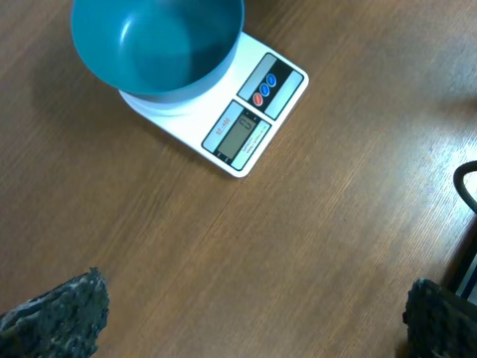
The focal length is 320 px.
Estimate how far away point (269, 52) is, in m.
0.391
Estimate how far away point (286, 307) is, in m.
0.359
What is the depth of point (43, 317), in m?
0.068
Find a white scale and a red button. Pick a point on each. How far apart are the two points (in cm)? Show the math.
White scale: at (226, 122), depth: about 37.6 cm
Red button: at (258, 99), depth: about 38.3 cm
Difference across the image: about 4.7 cm
Depth difference = 38.3 - 37.6 = 0.7 cm
Distance = sqrt(difference across the image^2 + depth difference^2) = sqrt(4.7^2 + 0.7^2) = 4.8 cm
